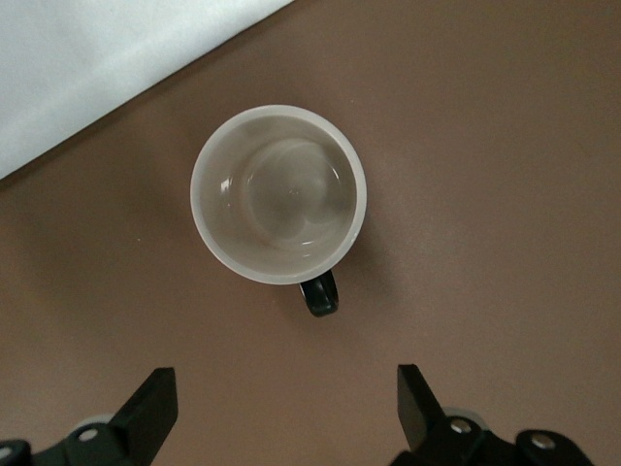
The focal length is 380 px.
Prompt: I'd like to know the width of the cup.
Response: 97 mm

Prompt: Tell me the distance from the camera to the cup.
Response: 289 mm

